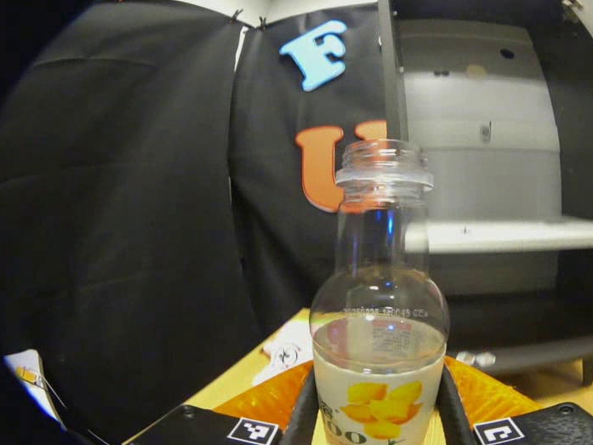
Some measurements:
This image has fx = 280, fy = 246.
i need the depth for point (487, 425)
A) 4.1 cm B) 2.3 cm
A
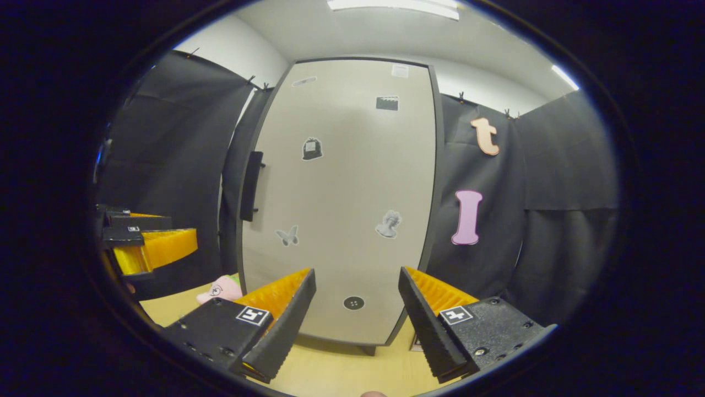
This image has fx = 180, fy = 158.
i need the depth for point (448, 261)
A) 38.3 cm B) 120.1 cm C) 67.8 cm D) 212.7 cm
C
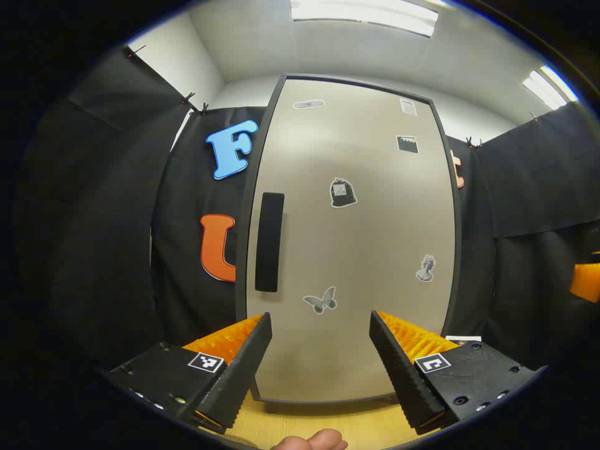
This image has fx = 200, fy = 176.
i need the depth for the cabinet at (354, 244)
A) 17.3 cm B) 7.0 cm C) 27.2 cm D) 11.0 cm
C
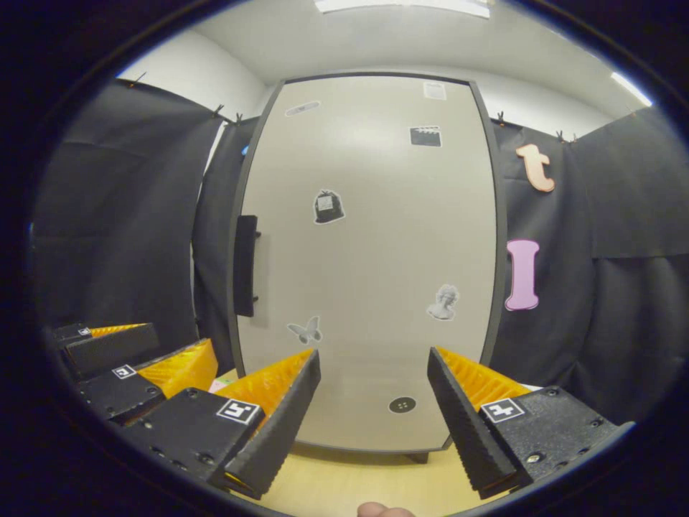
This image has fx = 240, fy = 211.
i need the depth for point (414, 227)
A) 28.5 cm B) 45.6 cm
A
